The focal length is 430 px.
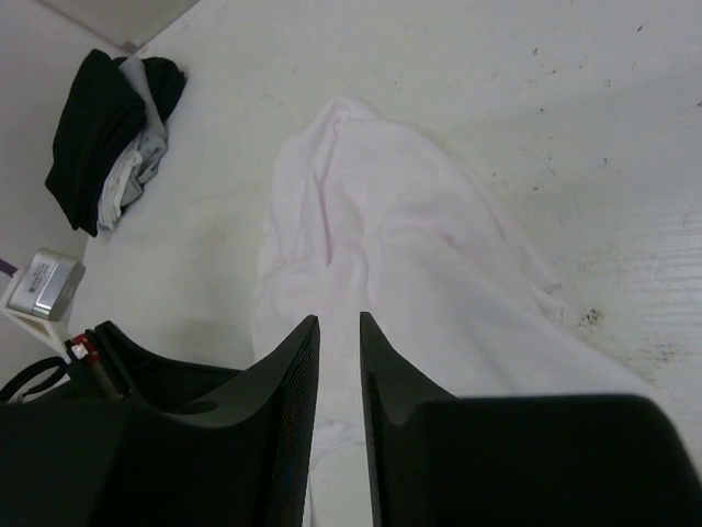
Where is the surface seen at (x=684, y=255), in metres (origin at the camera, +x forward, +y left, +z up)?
(0.187, -0.146, 0.005)

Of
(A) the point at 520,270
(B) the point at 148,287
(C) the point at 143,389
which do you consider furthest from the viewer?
(B) the point at 148,287

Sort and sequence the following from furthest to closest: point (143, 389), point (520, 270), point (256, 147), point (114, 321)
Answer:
1. point (114, 321)
2. point (256, 147)
3. point (143, 389)
4. point (520, 270)

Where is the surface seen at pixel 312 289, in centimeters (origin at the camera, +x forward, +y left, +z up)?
(32.8, 3.1, -1.7)

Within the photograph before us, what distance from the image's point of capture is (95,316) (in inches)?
23.36

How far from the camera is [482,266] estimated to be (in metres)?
0.24

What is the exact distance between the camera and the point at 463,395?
0.24 metres

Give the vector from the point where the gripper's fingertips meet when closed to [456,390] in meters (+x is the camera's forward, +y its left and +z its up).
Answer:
(0.091, -0.063, -0.049)

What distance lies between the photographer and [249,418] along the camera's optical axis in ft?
0.21

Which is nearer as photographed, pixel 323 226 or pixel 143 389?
pixel 143 389

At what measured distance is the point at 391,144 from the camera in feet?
1.01

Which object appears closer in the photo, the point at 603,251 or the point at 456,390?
the point at 603,251

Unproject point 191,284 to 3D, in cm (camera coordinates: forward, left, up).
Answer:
(44.5, 16.7, -1.8)

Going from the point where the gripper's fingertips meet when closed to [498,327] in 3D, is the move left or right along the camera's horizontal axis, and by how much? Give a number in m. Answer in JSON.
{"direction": "right", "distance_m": 0.084}

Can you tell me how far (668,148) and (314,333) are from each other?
0.19 m

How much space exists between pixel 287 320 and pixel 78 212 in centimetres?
40.7

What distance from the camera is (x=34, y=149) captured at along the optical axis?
69.2 centimetres

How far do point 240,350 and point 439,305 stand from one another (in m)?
0.19

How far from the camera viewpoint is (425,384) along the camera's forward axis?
0.09m

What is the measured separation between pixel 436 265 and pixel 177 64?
531 mm

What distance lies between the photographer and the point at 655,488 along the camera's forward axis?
0.03 metres

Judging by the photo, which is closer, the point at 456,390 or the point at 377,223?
the point at 456,390

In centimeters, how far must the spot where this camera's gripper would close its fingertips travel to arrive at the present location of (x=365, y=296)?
14.6

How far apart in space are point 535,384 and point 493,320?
39 mm

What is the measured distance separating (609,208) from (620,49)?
0.284 feet

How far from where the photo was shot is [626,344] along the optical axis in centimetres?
19.3

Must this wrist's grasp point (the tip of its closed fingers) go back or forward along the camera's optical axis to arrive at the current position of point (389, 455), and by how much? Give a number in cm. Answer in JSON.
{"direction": "back", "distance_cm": 10.2}
